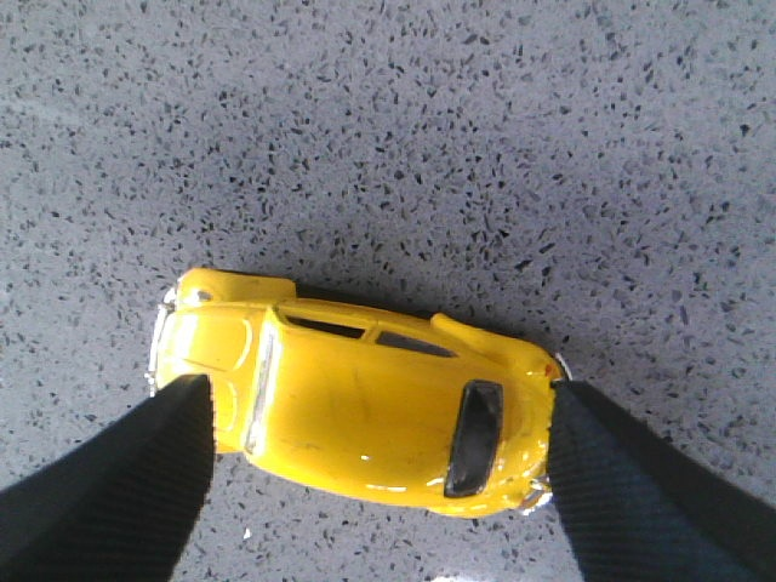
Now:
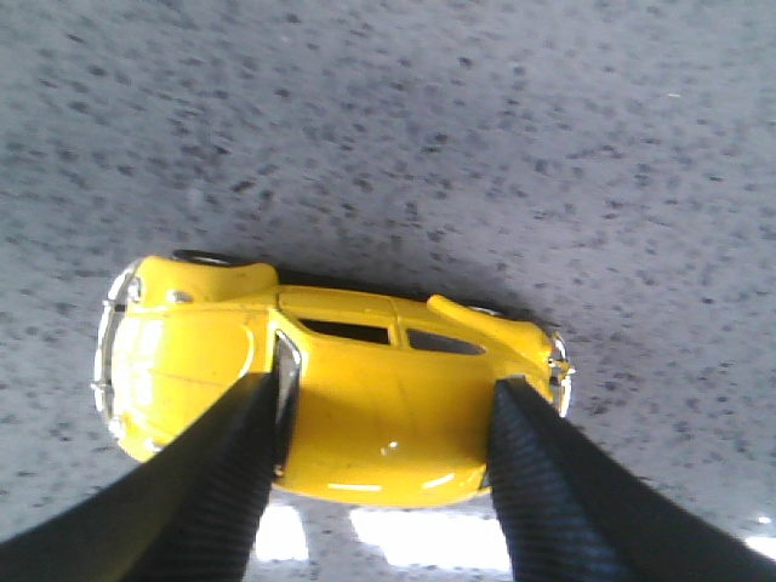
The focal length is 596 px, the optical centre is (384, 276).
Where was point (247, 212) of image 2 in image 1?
[528, 287]
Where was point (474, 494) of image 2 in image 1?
moved
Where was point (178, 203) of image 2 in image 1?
[472, 281]
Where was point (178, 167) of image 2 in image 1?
[472, 253]
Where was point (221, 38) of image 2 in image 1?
[506, 148]
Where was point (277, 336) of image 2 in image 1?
moved
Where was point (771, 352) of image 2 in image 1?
out of view
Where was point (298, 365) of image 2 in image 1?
moved
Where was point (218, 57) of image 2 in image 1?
[504, 163]
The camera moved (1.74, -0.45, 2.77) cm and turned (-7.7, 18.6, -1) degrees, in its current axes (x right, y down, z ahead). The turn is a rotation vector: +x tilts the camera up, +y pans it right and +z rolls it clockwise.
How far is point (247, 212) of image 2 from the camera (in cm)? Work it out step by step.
In image 1: (528, 287)
Lens distortion: small
Without the rotation = (528, 287) rotated by (7.7, -18.6, 1) degrees = (332, 207)
Shift in x = 332 - 247 = 85 px
Pixels from centre = 332 - 384 = -52 px
Depth = (focal length × move right - pixels from centre × move ahead) / shift = (596 × 1.74 - (-52) × 2.77) / 85 = (1037.04 - (-144.04)) / 85 = 1181.08 / 85 = 13.9 cm
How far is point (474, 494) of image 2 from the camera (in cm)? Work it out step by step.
In image 1: it moved, so can't triangulate
Estimated depth ≈ 11.8 cm
